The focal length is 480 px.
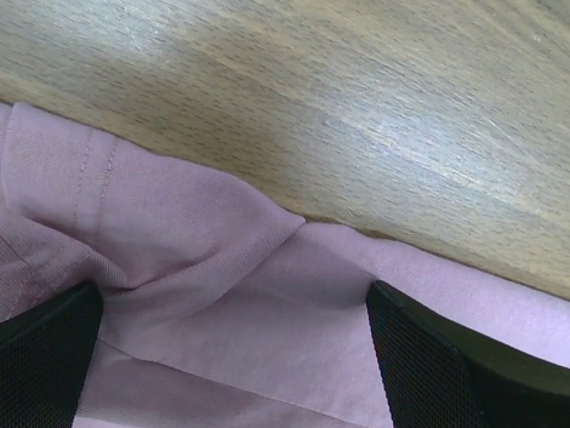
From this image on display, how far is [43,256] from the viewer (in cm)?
13.4

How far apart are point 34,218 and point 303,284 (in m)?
0.085

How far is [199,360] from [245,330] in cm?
1.8

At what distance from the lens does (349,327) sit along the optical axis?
0.161m

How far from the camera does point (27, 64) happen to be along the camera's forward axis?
127 millimetres

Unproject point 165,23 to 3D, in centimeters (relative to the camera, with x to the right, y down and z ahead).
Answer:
(-3.3, -5.3, 13.2)

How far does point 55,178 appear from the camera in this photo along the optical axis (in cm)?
13.1

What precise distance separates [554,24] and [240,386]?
0.152 m

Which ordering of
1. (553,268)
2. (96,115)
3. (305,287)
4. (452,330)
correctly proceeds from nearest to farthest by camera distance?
(452,330)
(96,115)
(305,287)
(553,268)

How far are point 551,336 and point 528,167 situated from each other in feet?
0.218

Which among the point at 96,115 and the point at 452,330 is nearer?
the point at 452,330

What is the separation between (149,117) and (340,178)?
62 millimetres

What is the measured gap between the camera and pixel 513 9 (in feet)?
0.491

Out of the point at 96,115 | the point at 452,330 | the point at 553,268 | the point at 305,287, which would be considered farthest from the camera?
the point at 553,268

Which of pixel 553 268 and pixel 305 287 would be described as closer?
pixel 305 287

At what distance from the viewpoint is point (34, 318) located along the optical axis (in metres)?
0.106

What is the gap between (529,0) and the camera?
150 mm

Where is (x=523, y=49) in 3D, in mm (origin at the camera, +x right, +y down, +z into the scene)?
(73, -51, 153)

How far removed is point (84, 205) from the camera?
0.134 m

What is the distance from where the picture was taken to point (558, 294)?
0.182 metres

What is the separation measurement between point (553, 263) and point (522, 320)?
0.93 inches

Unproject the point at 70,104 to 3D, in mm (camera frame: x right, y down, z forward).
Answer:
(-61, -31, 132)
